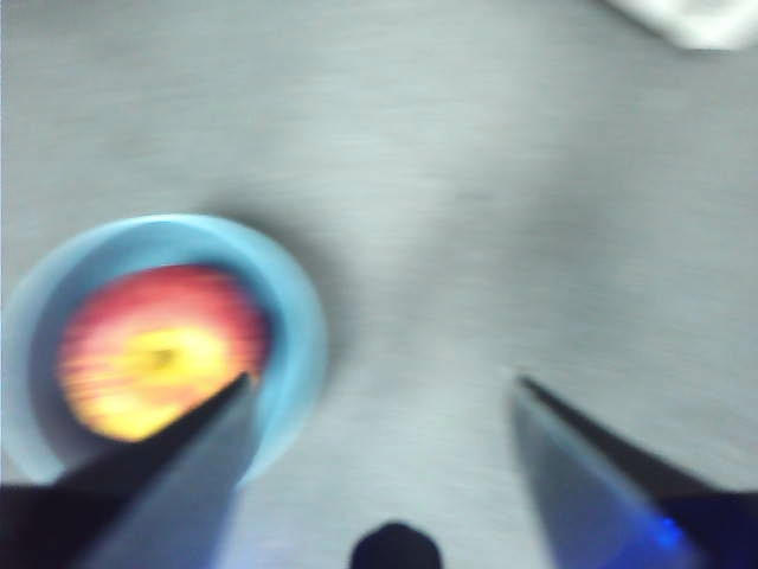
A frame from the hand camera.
gripper pushed 2 inches where it points... still short of the apple at pixel (x=161, y=351)? Format: JSON
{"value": true}
Would lining up on the apple at pixel (x=161, y=351) mean heading right? Format: JSON
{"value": false}
